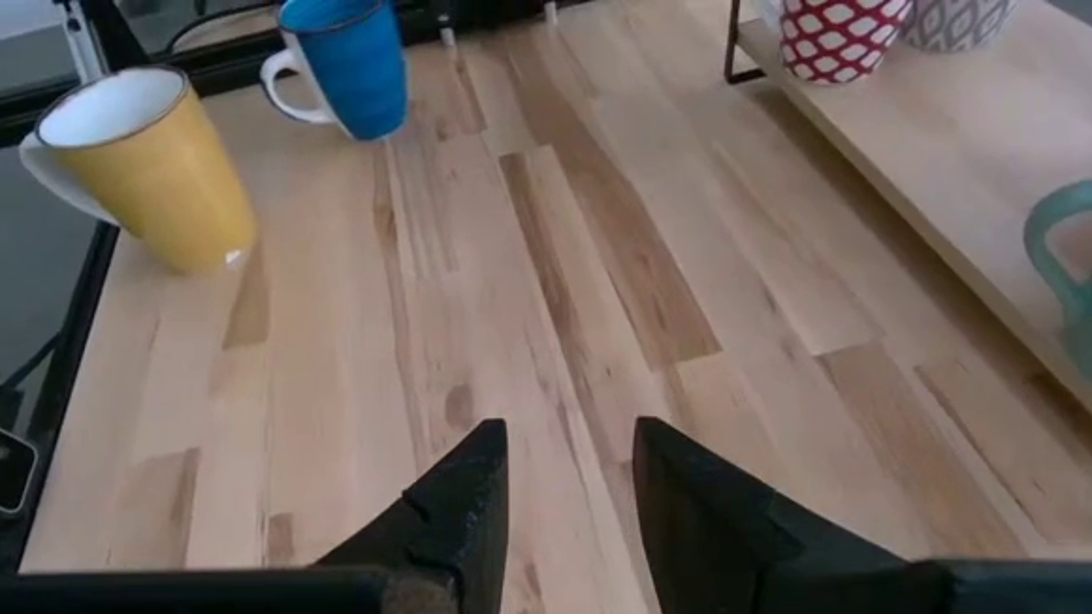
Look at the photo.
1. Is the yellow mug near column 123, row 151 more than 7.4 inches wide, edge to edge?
nope
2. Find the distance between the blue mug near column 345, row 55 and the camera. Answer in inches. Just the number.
18
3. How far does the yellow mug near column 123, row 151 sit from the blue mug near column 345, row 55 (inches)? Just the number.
7
